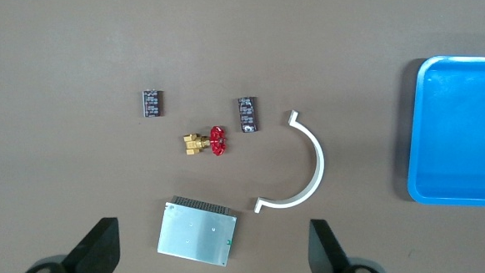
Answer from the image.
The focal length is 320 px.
tool tip to the red-handled brass valve (inches): 16
the white curved clamp horizontal side vs hand: right
tool tip to the silver box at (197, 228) (inches): 17
the white curved clamp forward offset from the gripper tips along the gripper's axis (inches): 16
